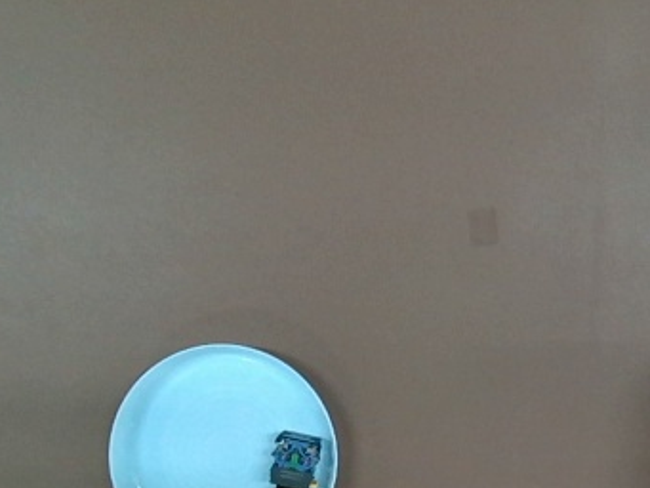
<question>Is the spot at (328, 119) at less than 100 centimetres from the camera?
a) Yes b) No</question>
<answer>a</answer>
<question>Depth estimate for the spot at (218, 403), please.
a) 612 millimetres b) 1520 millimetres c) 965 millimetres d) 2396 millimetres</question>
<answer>a</answer>
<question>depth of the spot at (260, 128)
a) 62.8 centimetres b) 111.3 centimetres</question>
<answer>a</answer>
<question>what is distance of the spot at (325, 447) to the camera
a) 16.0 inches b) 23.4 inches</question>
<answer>b</answer>
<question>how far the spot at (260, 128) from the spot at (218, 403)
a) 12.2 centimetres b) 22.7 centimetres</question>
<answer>b</answer>
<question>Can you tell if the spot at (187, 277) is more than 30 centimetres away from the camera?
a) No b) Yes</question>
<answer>b</answer>
